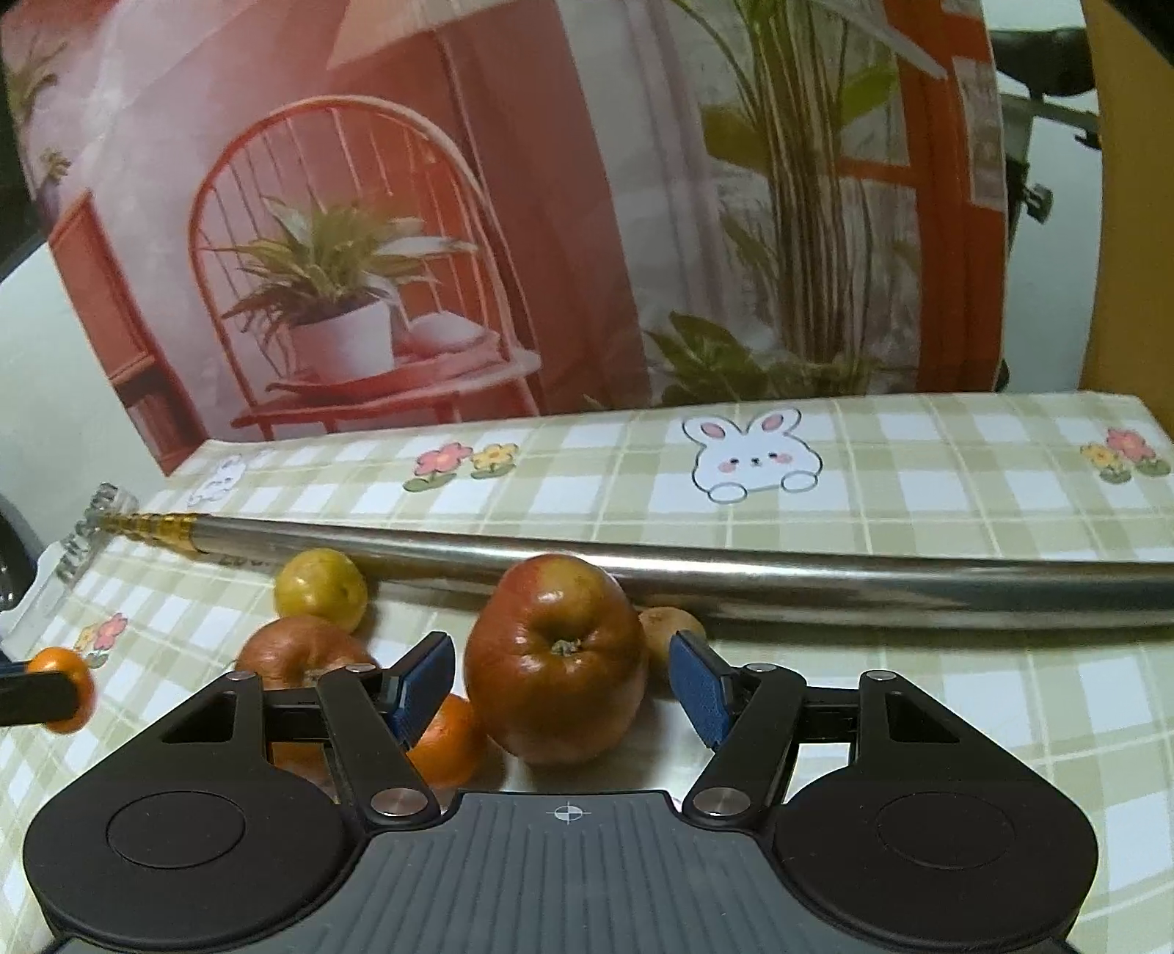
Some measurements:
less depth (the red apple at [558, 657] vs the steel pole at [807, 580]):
The red apple.
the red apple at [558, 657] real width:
59 millimetres.
